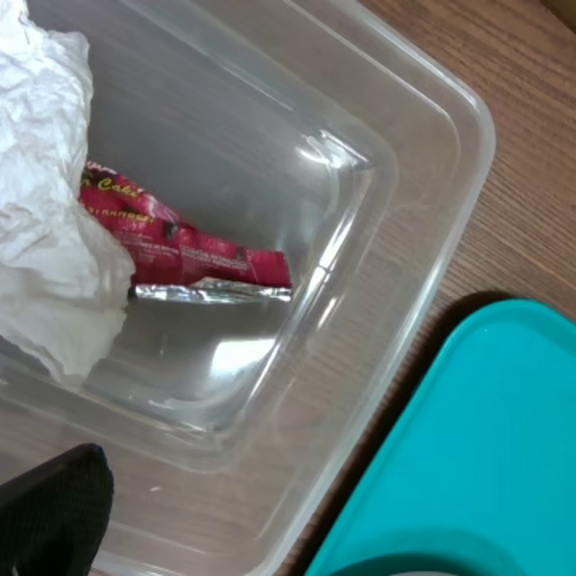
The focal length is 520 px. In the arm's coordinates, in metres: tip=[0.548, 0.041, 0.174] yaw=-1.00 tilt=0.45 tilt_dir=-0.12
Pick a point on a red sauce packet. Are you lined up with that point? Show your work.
Red sauce packet: at (194, 269)
Going straight down, the gripper lands at: (258, 318)
Gap right in the image ≈ -0.029 m
Gap up in the image ≈ 0.027 m
Image right, in the arm's axes = (cos(yaw), sin(yaw)) = (cos(-1.00), sin(-1.00)) = (0.540, -0.841)
Image up, in the arm's axes = (-sin(yaw), cos(yaw)) = (0.841, 0.540)
Move = gap right × image right + gap up × image up = -0.029 × (0.540, -0.841) + 0.027 × (0.841, 0.540) = (0.007, 0.039) m
Goal = tip + move = (0.548, 0.041) + (0.007, 0.039) = (0.555, 0.080) m
Length of the move = √(0.007² + 0.039²) = 0.040 m
Lined up (within 0.02 m)? 0.040 ≥ 0.02, so no
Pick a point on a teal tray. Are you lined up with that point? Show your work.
Teal tray: at (476, 503)
Going straight down, the gripper lands at: (258, 318)
Gap right in the image ≈ 0.126 m
Gap up in the image ≈ -0.118 m
Image right, in the arm's axes = (cos(yaw), sin(yaw)) = (cos(-1.00), sin(-1.00)) = (0.540, -0.841)
Image up, in the arm's axes = (-sin(yaw), cos(yaw)) = (0.841, 0.540)
Move = gap right × image right + gap up × image up = 0.126 × (0.540, -0.841) + (-0.118) × (0.841, 0.540) = (-0.031, -0.170) m
Goal = tip + move = (0.548, 0.041) + (-0.031, -0.170) = (0.517, -0.129) m
Length of the move = √((-0.031)² + (-0.170)²) = 0.173 m
Lined up (within 0.02 m)? 0.173 ≥ 0.02, so no
